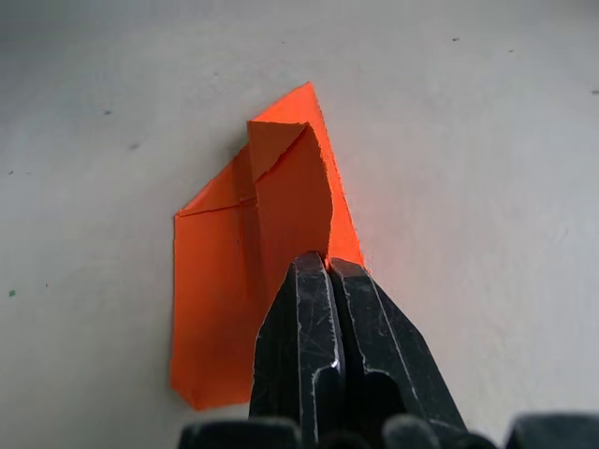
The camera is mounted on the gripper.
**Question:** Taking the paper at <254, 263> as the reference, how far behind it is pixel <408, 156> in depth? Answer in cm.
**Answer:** ~2.7 centimeters.

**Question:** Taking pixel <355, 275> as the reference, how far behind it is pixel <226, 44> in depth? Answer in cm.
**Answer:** ~13.1 centimeters.

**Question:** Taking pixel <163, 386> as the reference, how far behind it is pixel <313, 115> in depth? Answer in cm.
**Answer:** ~5.0 centimeters.

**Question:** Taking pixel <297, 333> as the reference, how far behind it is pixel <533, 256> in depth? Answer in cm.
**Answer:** ~7.1 centimeters.

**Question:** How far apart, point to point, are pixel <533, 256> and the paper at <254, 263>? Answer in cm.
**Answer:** ~10.4 centimeters.

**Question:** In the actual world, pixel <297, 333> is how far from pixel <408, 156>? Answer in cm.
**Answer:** ~12.4 centimeters.

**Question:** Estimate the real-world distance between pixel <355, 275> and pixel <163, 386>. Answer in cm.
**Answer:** ~8.5 centimeters.

